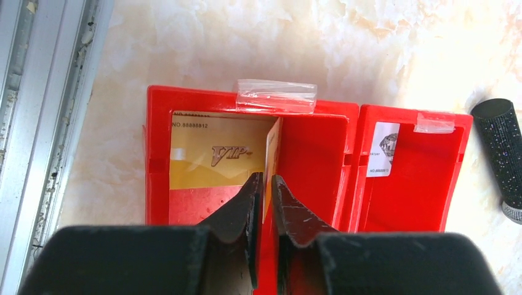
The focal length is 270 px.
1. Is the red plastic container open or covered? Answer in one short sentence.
It is open at the top, so its inside can be seen.
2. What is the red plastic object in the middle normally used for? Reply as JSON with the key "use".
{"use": "holding and sorting small items"}
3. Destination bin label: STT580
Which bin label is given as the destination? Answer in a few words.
Bin STT580
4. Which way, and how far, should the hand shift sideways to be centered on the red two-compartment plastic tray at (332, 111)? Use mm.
39 to the right
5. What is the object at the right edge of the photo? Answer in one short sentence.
It is a black, roughly cylindrical object with a textured surface.
